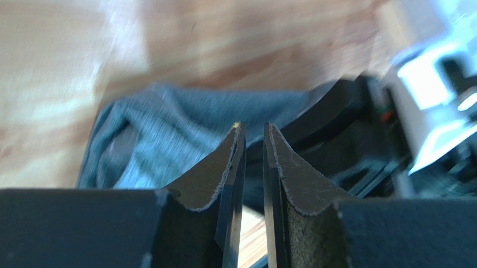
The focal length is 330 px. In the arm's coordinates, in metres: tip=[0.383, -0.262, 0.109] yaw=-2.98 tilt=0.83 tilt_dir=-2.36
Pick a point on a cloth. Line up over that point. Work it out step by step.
Cloth: at (162, 127)
Going straight down, the gripper lands at: (156, 69)
Error right in the image ≈ -0.007 m
Error up in the image ≈ -0.036 m
Image right, in the arm's axes = (cos(yaw), sin(yaw)) = (cos(-2.98), sin(-2.98)) = (-0.987, -0.161)
Image up, in the arm's axes = (-sin(yaw), cos(yaw)) = (0.161, -0.987)
Move = error right × image right + error up × image up = -0.007 × (-0.987, -0.161) + (-0.036) × (0.161, -0.987) = (0.001, 0.037) m
New position = tip + move = (0.383, -0.262) + (0.001, 0.037) = (0.384, -0.225) m
Distance to move = √(0.001² + 0.037²) = 0.037 m
Lined up before moving (within 0.02 m)? 0.037 ≥ 0.02, so no
